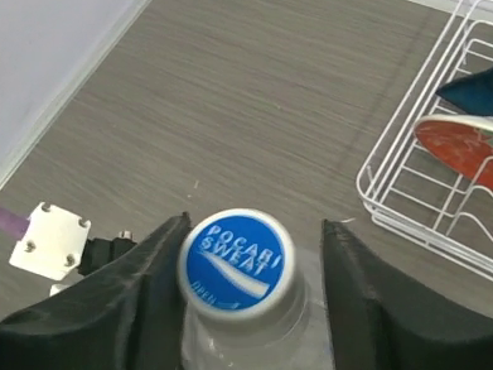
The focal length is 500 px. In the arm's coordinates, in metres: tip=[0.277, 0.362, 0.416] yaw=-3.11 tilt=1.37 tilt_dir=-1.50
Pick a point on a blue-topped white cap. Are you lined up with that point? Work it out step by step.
Blue-topped white cap: pixel (236, 255)
Where the gripper would land, going straight down: (256, 231)
Gap right in the picture ~ 0.000 m
Gap up in the picture ~ -0.016 m
Picture right, in the arm's axes = (cos(yaw), sin(yaw)) = (cos(-3.11), sin(-3.11)) = (-1.000, -0.032)
Picture up, in the arm's axes = (-sin(yaw), cos(yaw)) = (0.032, -1.000)
Move = gap right * picture right + gap up * picture up = 0.000 * (-1.000, -0.032) + (-0.016) * (0.032, -1.000) = (-0.001, 0.016) m
Goal = tip + move = (0.277, 0.362) + (-0.001, 0.016) = (0.276, 0.378) m
Length of the move = sqrt((-0.001)**2 + 0.016**2) = 0.016 m
Lined up (within 0.02 m)? 0.016 < 0.02, so yes
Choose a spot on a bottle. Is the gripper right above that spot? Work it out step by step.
Bottle: pixel (256, 340)
Where the gripper would land, going straight down: (256, 231)
Gap right in the picture ~ 0.003 m
Gap up in the picture ~ -0.033 m
Picture right, in the arm's axes = (cos(yaw), sin(yaw)) = (cos(-3.11), sin(-3.11)) = (-1.000, -0.032)
Picture up, in the arm's axes = (-sin(yaw), cos(yaw)) = (0.032, -1.000)
Move = gap right * picture right + gap up * picture up = 0.003 * (-1.000, -0.032) + (-0.033) * (0.032, -1.000) = (-0.004, 0.033) m
Goal = tip + move = (0.277, 0.362) + (-0.004, 0.033) = (0.273, 0.395) m
Length of the move = sqrt((-0.004)**2 + 0.033**2) = 0.033 m
Lined up (within 0.02 m)? 0.033 >= 0.02, so no
